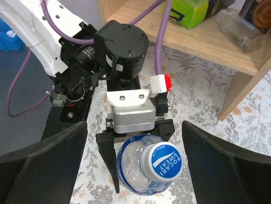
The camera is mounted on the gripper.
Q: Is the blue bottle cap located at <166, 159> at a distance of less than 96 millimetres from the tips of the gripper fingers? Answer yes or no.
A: Yes.
